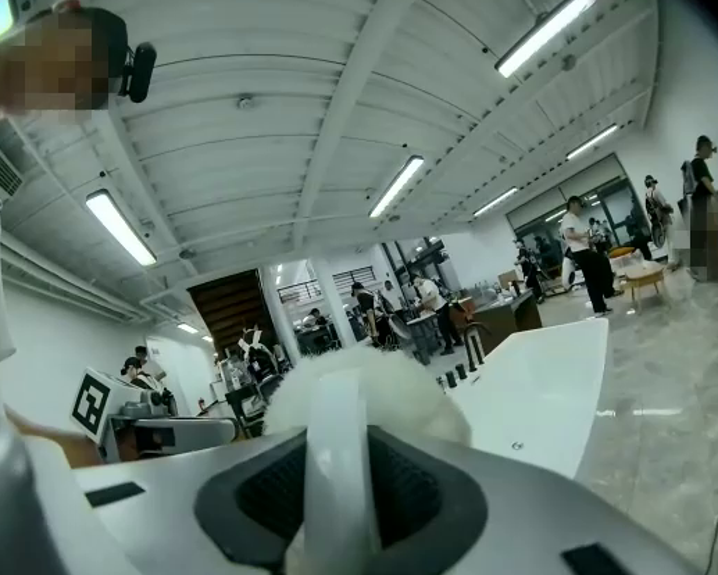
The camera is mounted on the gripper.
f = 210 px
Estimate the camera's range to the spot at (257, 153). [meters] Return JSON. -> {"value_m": 1.81}
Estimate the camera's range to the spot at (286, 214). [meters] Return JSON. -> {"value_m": 2.97}
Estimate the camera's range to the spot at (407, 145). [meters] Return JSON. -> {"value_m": 2.52}
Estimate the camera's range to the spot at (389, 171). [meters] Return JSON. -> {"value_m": 2.94}
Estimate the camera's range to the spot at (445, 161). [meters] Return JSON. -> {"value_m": 2.99}
